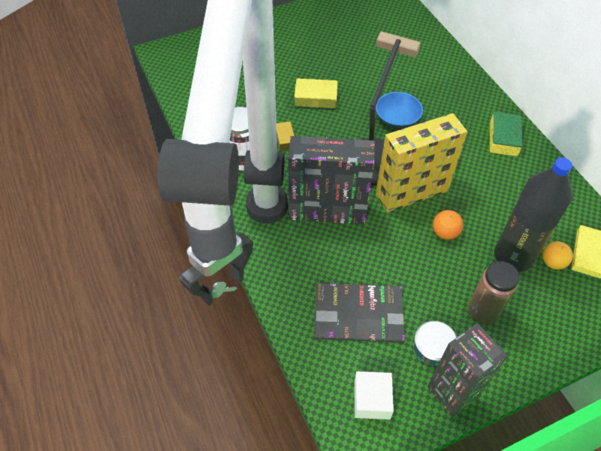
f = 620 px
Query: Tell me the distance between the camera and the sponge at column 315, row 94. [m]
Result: 1.60m
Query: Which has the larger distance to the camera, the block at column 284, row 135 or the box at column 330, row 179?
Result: the block
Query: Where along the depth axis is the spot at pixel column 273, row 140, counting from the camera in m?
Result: 1.24m
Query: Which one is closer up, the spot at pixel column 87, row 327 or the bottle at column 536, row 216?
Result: the bottle at column 536, row 216
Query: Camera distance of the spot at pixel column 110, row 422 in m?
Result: 1.87m
